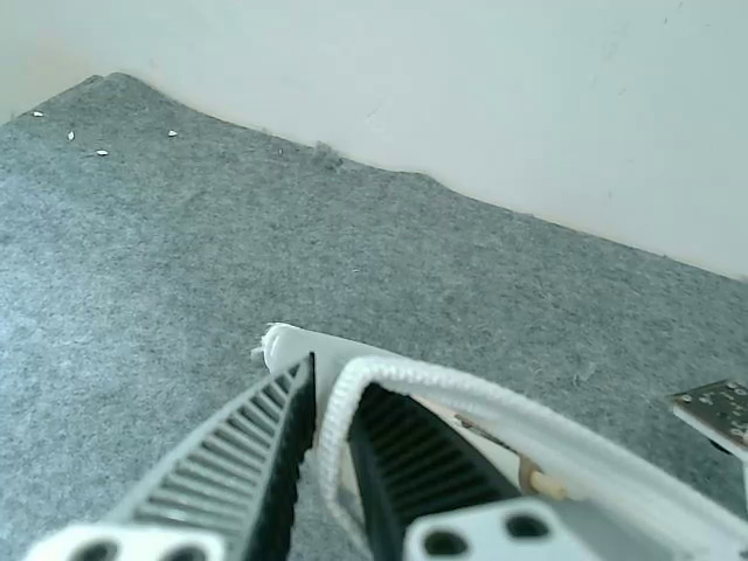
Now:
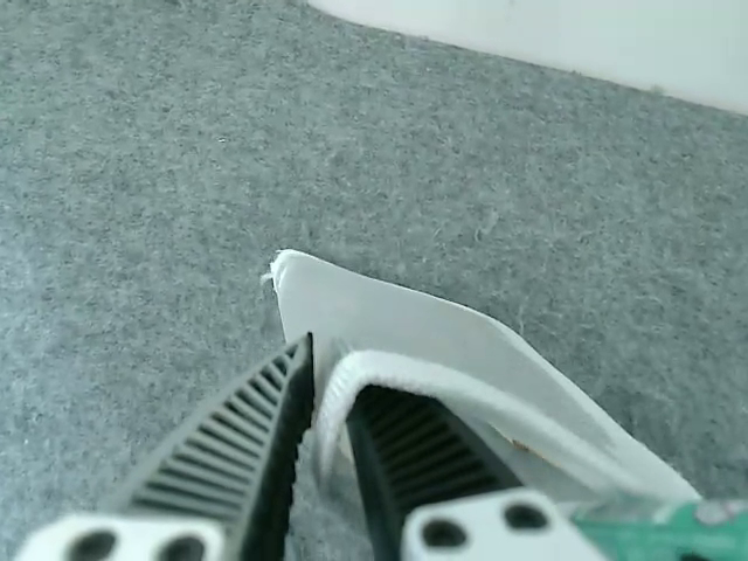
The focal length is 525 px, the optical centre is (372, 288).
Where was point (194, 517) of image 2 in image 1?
on the gripper
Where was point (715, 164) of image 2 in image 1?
out of view
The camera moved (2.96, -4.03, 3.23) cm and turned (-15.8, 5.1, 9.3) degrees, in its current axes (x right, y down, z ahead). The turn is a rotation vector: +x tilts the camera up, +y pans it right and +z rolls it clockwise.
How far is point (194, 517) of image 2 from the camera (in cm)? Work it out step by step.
Same point in image 1: it moves with the camera, so can't triangulate
Depth ≈ 7.8 cm
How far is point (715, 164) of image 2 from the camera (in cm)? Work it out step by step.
Same point in image 1: out of view, so can't triangulate
Depth ≈ 36.1 cm
